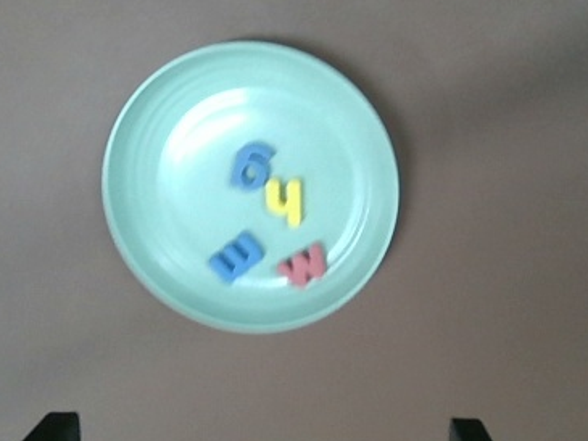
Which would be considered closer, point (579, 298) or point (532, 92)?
point (532, 92)

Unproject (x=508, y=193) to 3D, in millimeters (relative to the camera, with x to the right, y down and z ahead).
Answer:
(147, -18, 426)

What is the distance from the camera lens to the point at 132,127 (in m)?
0.42

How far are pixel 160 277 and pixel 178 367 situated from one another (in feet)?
0.29

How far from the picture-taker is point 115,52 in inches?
16.69

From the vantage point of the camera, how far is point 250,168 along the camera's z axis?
43.3 cm

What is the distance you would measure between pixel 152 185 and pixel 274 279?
0.11m

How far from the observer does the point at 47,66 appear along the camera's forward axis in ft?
1.42

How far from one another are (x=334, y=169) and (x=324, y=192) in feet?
0.06

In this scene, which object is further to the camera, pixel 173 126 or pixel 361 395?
pixel 361 395

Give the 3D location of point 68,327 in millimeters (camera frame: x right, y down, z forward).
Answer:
(-177, 84, 493)

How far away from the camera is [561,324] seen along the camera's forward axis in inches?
17.75

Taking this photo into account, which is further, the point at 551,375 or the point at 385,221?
the point at 551,375

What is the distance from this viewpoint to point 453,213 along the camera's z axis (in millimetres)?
434

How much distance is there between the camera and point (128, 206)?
0.44 m

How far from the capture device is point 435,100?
0.41 metres

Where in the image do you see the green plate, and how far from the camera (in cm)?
(149, 222), 44.9 cm

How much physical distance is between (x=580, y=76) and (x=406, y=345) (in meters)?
0.22
